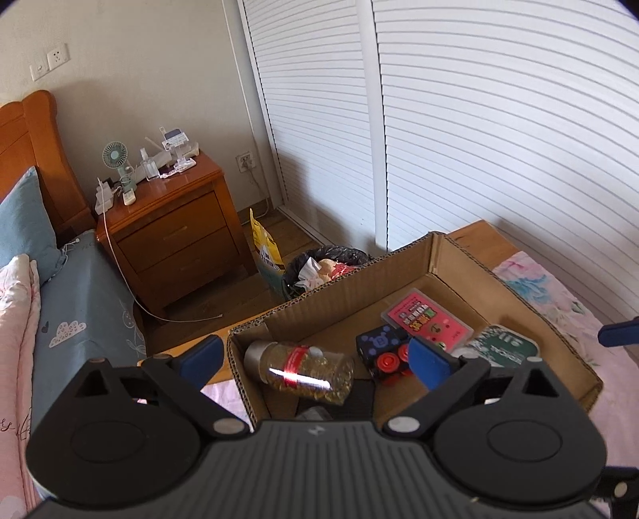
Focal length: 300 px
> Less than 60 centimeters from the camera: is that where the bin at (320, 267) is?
No
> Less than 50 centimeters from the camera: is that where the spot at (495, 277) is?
Yes
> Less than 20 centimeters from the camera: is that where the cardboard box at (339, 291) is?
No
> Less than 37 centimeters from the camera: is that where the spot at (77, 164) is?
No
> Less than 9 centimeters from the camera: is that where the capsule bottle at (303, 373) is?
No
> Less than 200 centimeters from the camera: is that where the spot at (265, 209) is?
Yes
